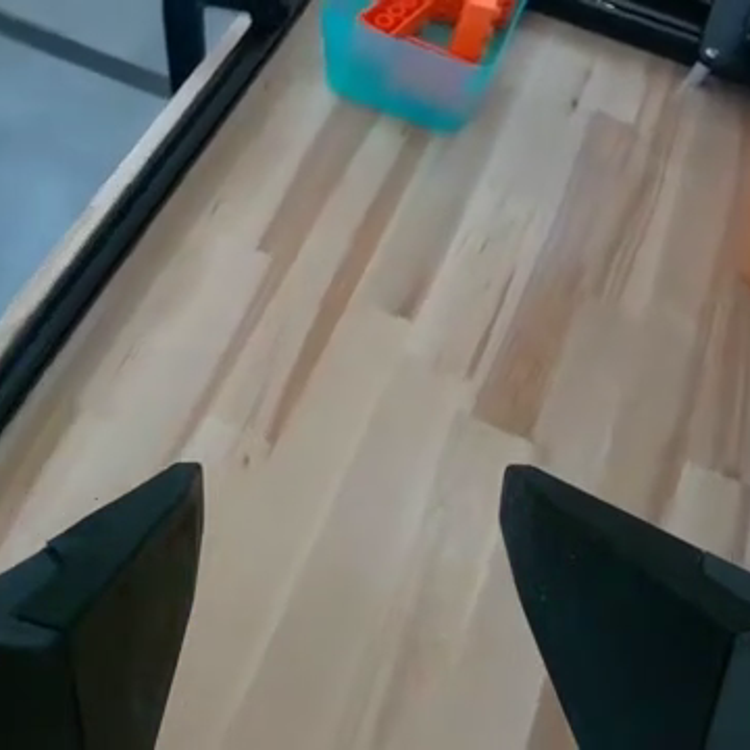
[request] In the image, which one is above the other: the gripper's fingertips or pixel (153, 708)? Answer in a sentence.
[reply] In the image, the gripper's fingertips are above pixel (153, 708).
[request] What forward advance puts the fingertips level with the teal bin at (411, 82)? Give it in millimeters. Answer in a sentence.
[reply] The remaining forward travel before the fingers are even with the teal bin at (411, 82) is 419 millimeters.
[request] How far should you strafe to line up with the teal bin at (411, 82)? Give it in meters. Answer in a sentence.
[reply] The side offset from the fingertips to the teal bin at (411, 82) works out to 0.065 meters right.
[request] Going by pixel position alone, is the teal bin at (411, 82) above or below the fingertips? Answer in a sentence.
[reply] The teal bin at (411, 82) appears above the fingertips in the picture.
